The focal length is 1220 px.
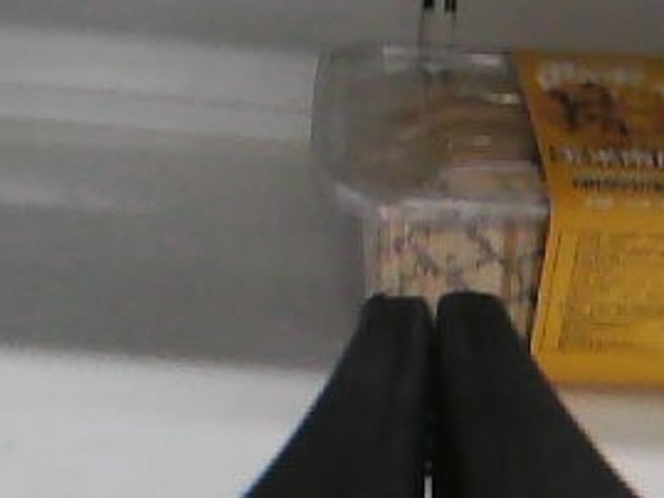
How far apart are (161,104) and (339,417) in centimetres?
58.2

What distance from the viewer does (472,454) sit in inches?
3.53

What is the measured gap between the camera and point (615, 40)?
0.612 m

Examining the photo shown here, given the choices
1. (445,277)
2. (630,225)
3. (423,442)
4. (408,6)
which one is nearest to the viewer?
(423,442)

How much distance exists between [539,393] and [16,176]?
55.3 centimetres

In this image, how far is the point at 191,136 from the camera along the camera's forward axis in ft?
2.170

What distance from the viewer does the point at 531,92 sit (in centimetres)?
49.6

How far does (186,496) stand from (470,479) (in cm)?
35.3

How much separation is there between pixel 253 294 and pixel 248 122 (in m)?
0.151

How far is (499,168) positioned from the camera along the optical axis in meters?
0.445

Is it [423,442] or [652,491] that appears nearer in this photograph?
[423,442]

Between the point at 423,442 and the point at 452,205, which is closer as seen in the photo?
the point at 423,442

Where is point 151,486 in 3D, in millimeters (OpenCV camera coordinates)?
(-59, 79, 434)

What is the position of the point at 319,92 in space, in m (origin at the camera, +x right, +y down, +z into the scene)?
(-0.005, -0.066, 0.513)

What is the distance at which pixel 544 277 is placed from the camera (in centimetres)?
43.9

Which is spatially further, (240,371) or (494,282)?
(240,371)

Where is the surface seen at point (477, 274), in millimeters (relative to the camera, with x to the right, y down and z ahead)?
(54, 10, 453)

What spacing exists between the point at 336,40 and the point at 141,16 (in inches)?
4.05

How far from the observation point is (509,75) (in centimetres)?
51.9

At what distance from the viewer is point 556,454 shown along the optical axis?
88 mm

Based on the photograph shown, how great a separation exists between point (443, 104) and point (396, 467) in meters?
0.421

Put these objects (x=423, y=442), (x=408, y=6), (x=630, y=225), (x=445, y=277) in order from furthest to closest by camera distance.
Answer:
(x=408, y=6), (x=445, y=277), (x=630, y=225), (x=423, y=442)

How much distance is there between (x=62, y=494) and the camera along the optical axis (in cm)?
43.0
